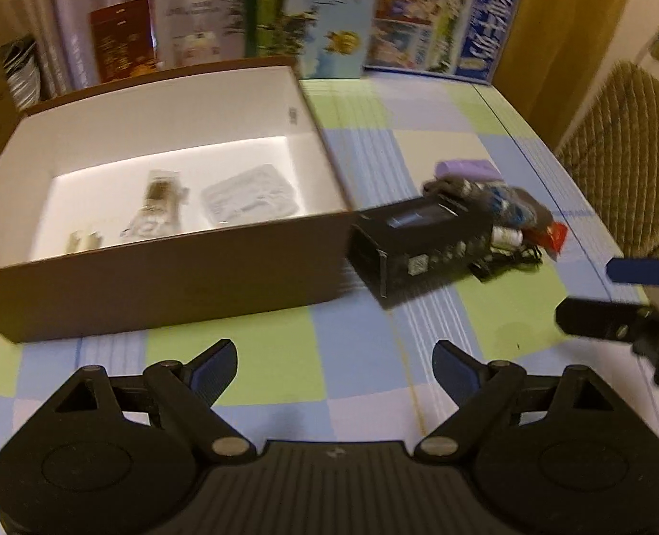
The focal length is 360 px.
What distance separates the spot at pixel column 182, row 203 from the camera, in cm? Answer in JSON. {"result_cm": 36}
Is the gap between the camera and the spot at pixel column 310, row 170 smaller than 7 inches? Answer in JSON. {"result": false}
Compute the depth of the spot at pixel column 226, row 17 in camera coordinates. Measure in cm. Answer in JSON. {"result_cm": 41}
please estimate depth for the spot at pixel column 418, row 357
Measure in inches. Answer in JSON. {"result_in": 11}
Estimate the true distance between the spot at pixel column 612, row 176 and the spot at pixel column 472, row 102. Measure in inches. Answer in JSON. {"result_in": 20}
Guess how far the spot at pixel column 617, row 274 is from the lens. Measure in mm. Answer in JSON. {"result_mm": 185}
